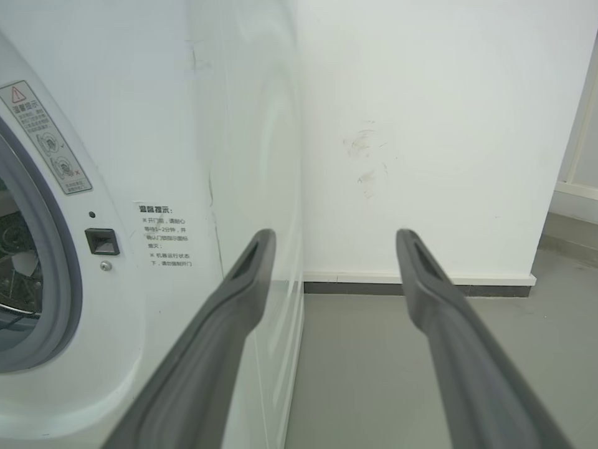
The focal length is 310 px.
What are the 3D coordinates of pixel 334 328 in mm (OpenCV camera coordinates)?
(97, 289, 851)

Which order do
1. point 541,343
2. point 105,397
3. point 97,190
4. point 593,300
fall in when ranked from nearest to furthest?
point 97,190 → point 105,397 → point 541,343 → point 593,300

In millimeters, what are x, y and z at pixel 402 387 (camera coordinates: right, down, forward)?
(227, 360, 654)

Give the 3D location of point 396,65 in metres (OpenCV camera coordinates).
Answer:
(0.237, -0.390, 0.727)

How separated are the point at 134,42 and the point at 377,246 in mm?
830

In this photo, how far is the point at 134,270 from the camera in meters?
0.267

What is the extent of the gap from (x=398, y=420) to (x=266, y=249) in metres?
0.653

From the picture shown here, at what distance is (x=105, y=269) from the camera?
26.9 cm

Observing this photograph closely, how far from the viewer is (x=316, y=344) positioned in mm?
800

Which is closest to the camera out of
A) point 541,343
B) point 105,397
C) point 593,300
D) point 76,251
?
point 76,251

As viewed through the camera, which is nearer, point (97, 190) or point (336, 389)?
point (97, 190)

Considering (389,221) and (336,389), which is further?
(389,221)

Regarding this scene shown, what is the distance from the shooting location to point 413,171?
32.21 inches

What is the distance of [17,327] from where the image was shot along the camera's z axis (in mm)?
407

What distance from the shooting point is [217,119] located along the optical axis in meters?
0.218

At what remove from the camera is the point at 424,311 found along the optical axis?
0.274 feet

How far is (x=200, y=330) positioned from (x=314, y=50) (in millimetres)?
813

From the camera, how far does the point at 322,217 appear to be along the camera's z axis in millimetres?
914

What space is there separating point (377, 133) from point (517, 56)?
0.379m

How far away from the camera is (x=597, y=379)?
615 millimetres

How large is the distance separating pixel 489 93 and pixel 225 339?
880 mm

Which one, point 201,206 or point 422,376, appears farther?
point 422,376

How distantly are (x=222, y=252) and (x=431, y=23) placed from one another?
0.758 metres
